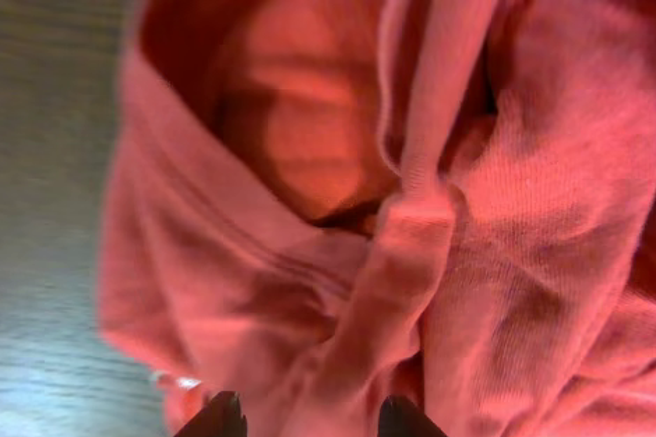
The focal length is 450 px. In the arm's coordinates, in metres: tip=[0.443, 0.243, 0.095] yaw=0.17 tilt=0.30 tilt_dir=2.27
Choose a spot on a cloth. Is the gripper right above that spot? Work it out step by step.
Cloth: at (431, 208)
Spot straight below the gripper: (321, 374)
Offset right in the picture: about 0.025 m
Offset up in the picture: about 0.042 m
Picture right, in the arm's axes = (cos(yaw), sin(yaw)) = (cos(0.17), sin(0.17)) = (0.986, 0.169)
Picture up, in the arm's axes = (-sin(yaw), cos(yaw)) = (-0.169, 0.986)
Move = offset right * picture right + offset up * picture up = 0.025 * (0.986, 0.169) + 0.042 * (-0.169, 0.986) = (0.018, 0.046) m
Goal = tip + move = (0.443, 0.243) + (0.018, 0.046) = (0.461, 0.289) m
Distance to move = sqrt(0.018^2 + 0.046^2) = 0.049 m
Lined up (within 0.02 m)? 0.049 >= 0.02, so no
